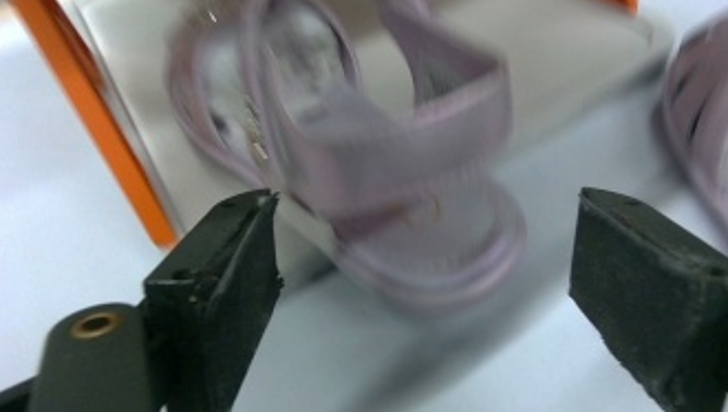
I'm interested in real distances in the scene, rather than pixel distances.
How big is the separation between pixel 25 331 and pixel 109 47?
0.509ft

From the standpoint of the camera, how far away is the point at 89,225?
0.185 meters

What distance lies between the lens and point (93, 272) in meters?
0.172

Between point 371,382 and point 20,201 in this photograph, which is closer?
point 371,382

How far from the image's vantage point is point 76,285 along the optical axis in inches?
6.65

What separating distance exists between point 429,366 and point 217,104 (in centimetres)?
11.5

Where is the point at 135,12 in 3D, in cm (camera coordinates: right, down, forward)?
(-13.0, -11.1, 27.4)

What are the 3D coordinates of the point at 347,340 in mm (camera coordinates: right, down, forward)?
(-5, 41, 147)

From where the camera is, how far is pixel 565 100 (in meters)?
0.193

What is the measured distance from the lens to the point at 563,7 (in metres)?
0.242

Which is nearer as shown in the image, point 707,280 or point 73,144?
point 707,280

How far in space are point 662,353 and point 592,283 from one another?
20 millimetres

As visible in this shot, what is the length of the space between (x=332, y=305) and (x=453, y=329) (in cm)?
3.9

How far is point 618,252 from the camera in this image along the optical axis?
0.081 m

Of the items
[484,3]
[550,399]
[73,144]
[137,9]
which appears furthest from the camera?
[137,9]

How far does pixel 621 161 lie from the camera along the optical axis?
0.182 metres

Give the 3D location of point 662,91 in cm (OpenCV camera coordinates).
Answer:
(12.2, -4.7, 18.6)

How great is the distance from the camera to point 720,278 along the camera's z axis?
0.204 ft

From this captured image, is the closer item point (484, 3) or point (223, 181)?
point (223, 181)

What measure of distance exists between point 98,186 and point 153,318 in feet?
0.506

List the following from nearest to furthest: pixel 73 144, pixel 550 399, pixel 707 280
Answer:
pixel 707 280, pixel 550 399, pixel 73 144

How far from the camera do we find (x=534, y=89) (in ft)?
0.663

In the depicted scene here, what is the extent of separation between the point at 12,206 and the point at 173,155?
67mm
